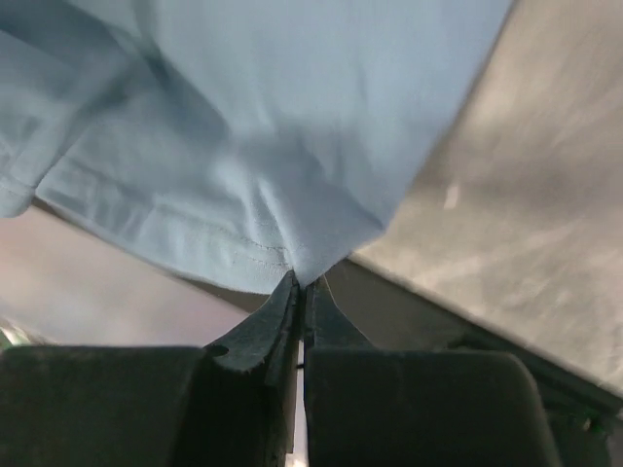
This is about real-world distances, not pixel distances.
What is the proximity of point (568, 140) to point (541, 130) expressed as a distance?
11mm

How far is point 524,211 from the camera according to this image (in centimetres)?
18.3

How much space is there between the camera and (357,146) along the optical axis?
0.595 feet

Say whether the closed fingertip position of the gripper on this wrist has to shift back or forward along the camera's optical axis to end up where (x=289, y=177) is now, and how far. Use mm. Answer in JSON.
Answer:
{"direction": "forward", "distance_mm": 39}

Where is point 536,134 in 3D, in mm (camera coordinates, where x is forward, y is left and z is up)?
(157, -90, 40)

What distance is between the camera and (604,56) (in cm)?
13.3

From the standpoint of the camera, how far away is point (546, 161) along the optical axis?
164 mm

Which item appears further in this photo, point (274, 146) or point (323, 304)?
point (274, 146)

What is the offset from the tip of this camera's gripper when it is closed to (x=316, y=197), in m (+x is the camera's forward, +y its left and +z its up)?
(0.040, -0.004, 0.035)

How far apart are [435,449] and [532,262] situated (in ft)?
0.663

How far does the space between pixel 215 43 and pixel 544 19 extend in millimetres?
130

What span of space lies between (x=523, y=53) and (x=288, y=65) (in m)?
0.094

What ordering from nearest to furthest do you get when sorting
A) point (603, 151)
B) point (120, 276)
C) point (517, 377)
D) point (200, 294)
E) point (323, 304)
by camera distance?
point (517, 377) → point (323, 304) → point (603, 151) → point (200, 294) → point (120, 276)

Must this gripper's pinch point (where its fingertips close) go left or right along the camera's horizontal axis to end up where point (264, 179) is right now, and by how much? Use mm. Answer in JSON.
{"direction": "left", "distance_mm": 22}

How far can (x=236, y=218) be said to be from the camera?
0.198 meters

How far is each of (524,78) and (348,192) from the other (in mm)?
88

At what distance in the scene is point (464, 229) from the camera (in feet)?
0.661

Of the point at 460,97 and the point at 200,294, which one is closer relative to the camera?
the point at 460,97

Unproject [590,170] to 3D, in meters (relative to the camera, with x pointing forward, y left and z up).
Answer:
(0.160, -0.115, 0.026)

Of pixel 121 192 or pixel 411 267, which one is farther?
pixel 411 267

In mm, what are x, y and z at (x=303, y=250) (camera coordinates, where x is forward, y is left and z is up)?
(152, 6, -7)

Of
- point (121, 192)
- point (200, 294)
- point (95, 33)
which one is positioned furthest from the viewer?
point (200, 294)

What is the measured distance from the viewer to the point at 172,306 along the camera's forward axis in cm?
38.3

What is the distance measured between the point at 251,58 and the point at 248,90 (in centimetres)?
1.5

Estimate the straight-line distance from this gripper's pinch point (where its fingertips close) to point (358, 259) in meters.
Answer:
0.099

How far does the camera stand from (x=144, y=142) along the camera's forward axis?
19.4 cm

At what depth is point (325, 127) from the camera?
18.0cm
